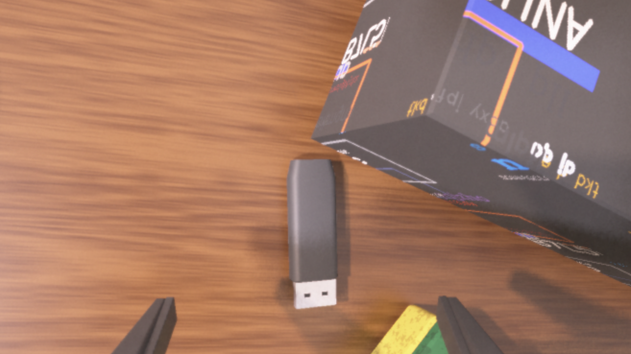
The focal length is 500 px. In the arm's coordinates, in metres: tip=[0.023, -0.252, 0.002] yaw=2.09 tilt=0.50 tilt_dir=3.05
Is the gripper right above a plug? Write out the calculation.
Plug: pixel (312, 232)
Where the gripper would land: (264, 271)
Offset right in the image ≈ 0.014 m
Offset up in the image ≈ 0.014 m
Image right, in the arm's axes = (cos(yaw), sin(yaw)) = (cos(2.09), sin(2.09)) = (-0.496, 0.868)
Image up, in the arm's axes = (-sin(yaw), cos(yaw)) = (-0.868, -0.496)
Move = offset right · image right + offset up · image up = 0.014 · (-0.496, 0.868) + 0.014 · (-0.868, -0.496) = (-0.019, 0.005) m
New position = tip + move = (0.023, -0.252) + (-0.019, 0.005) = (0.004, -0.247) m
Distance to move = √((-0.019)² + 0.005²) = 0.01965 m
Lined up (within 0.02 m)? 0.01965 < 0.02, so yes
